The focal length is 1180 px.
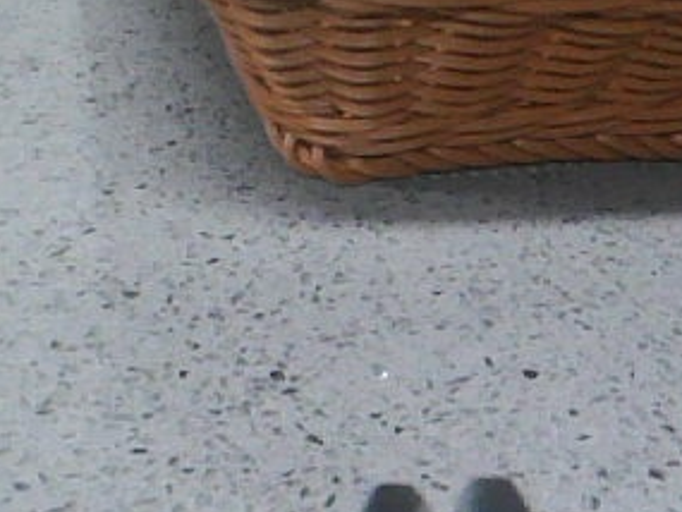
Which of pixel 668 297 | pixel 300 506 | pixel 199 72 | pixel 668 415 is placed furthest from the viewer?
pixel 199 72

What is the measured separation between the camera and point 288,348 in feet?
0.677

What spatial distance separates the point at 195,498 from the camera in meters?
0.176

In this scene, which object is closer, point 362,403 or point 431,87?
point 362,403

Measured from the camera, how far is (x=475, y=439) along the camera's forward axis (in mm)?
191

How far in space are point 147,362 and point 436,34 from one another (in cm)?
8.0

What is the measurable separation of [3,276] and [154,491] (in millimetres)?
60

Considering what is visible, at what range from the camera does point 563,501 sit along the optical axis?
0.595 feet

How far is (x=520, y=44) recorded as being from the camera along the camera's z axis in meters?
0.224

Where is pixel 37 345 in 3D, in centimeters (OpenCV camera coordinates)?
(-5.0, 1.5, 20.2)

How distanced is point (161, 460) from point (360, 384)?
3.7 centimetres

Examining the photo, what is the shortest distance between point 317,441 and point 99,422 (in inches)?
1.34

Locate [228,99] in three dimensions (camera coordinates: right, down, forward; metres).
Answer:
(-0.026, -0.036, 0.279)

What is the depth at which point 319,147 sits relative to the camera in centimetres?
24.7

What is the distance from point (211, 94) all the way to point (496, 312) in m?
0.098

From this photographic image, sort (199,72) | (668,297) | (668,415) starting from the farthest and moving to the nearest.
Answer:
(199,72) → (668,297) → (668,415)

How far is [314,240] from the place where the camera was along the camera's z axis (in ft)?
0.769

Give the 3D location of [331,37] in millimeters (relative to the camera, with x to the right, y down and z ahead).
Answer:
(-2, -40, 219)

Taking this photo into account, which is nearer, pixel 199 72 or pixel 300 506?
pixel 300 506

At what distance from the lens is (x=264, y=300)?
217mm

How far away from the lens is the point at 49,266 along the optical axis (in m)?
0.220

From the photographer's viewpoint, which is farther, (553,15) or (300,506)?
(553,15)

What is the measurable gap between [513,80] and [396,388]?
2.82 inches
